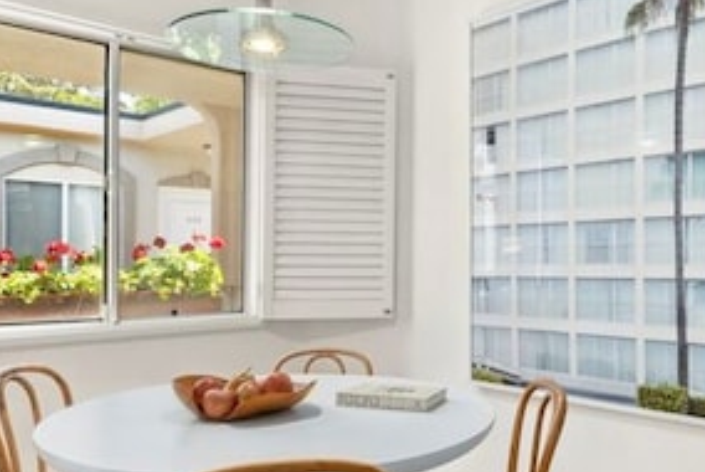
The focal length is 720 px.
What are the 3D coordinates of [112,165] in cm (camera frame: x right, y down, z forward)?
(-97, -29, 316)

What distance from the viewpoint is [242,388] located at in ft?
6.43

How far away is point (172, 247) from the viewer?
3385mm

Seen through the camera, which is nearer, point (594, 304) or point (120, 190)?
point (594, 304)

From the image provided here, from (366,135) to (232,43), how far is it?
1461mm

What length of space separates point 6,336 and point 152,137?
3.39 ft

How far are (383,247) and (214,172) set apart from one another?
87 cm

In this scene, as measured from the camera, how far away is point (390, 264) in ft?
11.5

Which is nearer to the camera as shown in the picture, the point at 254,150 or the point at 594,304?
the point at 594,304

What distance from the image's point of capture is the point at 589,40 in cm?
269

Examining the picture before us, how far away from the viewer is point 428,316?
3401mm

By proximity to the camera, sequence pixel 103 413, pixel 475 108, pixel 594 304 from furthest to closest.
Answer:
pixel 475 108
pixel 594 304
pixel 103 413

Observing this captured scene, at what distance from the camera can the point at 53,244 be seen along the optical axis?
121 inches

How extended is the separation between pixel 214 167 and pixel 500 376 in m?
1.65

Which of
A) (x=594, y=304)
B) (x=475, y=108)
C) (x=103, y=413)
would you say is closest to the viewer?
(x=103, y=413)

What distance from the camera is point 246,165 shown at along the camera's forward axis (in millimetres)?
3604

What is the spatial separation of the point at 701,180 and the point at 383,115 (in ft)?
5.38

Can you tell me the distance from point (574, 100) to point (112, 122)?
191 centimetres

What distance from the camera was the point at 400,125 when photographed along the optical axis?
3573 millimetres

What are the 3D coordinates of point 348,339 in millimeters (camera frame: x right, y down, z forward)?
(-1, 517, 3587)

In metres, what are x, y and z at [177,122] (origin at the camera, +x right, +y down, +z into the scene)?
(-0.77, -0.51, 3.43)

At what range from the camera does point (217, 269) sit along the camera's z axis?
352 cm
